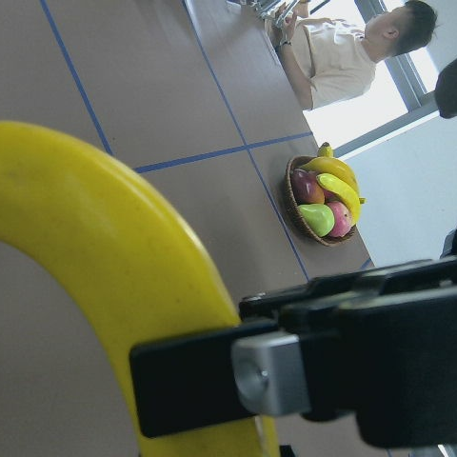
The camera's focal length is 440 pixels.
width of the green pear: 0.062 m.
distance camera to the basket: 1.047 m.
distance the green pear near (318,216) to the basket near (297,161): 0.157 m.
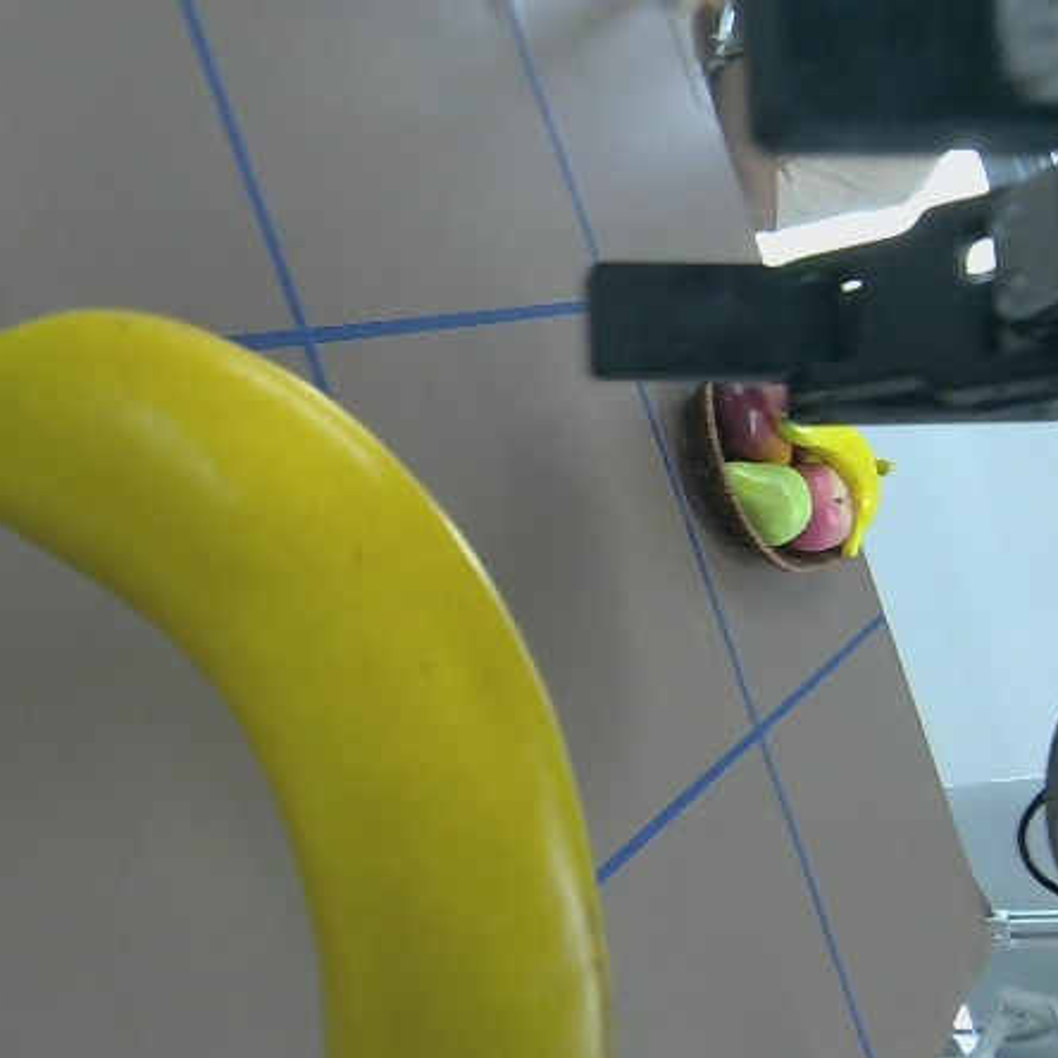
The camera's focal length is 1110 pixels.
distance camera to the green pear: 0.976 m.
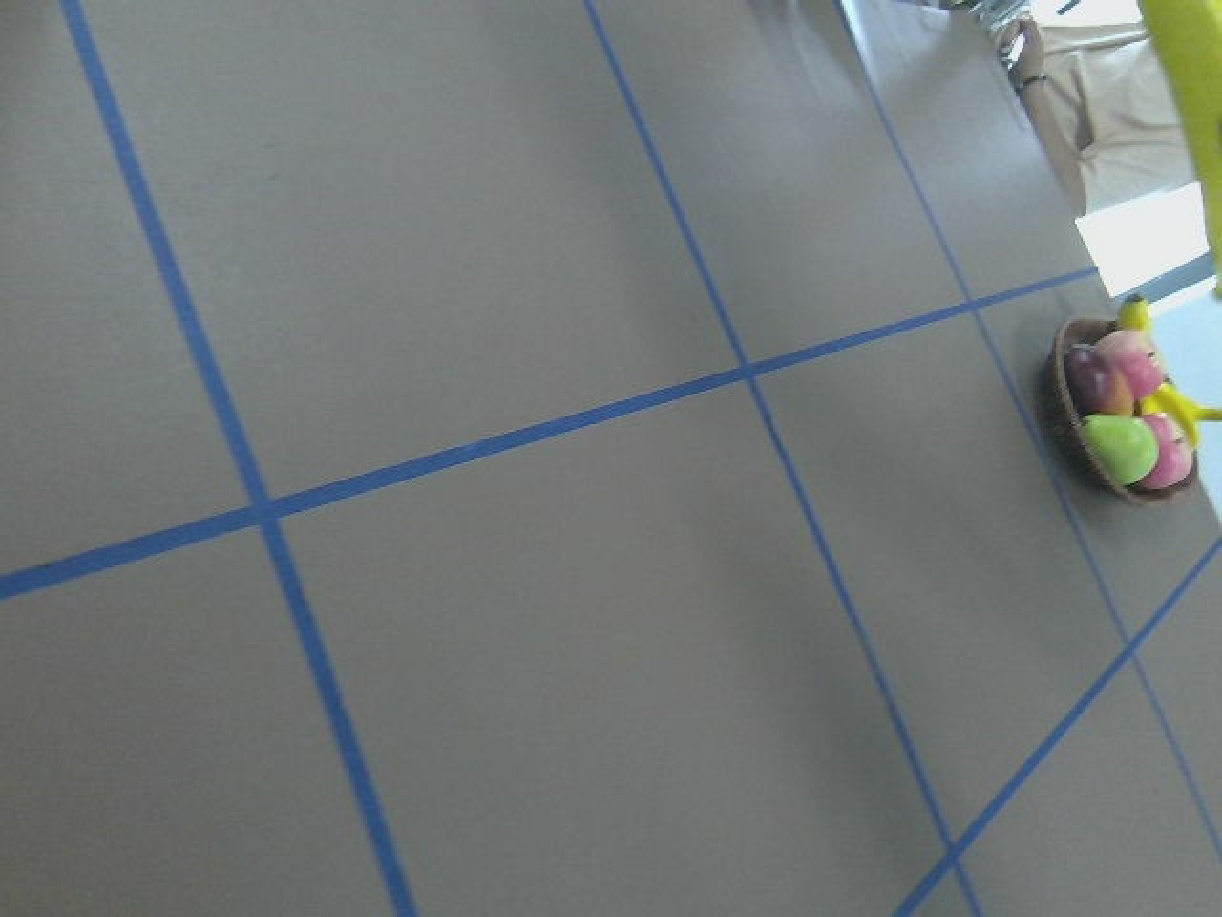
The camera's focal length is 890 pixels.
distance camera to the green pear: 0.941 m.
